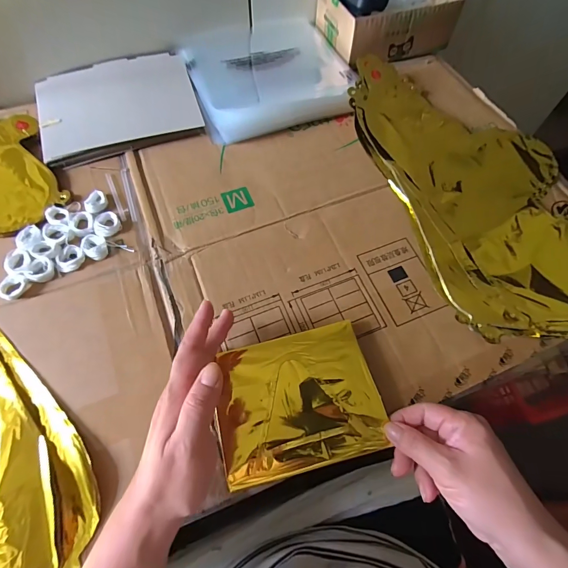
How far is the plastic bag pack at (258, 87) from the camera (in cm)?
51.3
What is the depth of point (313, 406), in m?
0.312
